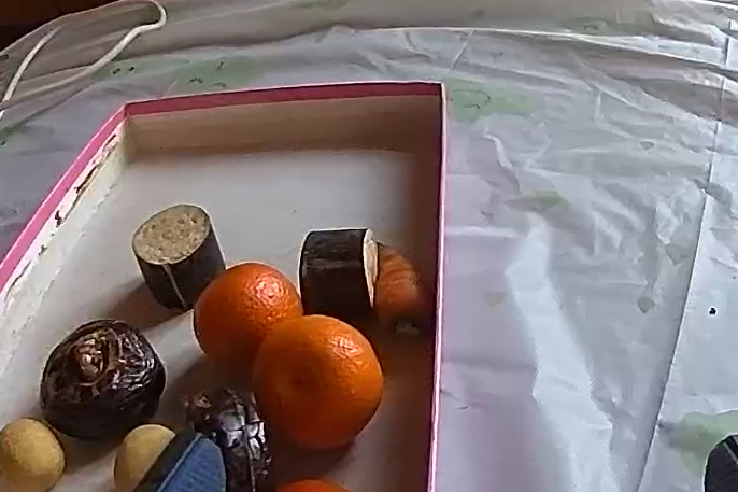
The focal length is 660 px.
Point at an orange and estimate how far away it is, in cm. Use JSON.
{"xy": [315, 374], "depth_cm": 18.6}
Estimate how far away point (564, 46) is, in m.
0.419
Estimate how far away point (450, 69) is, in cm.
40.7
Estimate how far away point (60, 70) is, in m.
0.490
